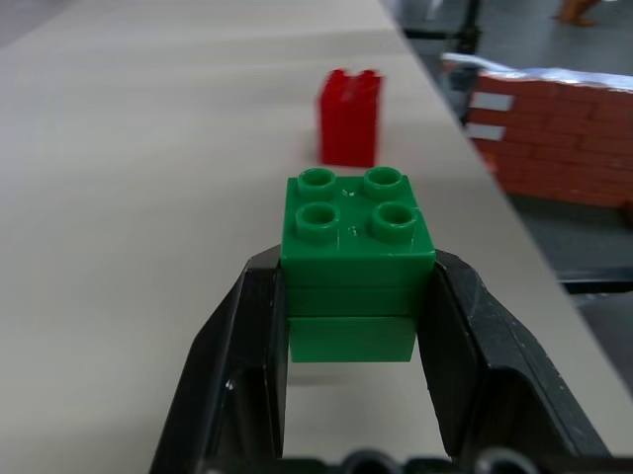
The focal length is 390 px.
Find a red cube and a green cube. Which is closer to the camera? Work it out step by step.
Red cube: pixel (348, 117), depth ≈ 19.2 cm
Green cube: pixel (356, 246), depth ≈ 8.1 cm
Depths: 8.1 < 19.2
Closer to the camera: green cube
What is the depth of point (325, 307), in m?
0.089
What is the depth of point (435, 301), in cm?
8.0
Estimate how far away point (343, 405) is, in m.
0.087
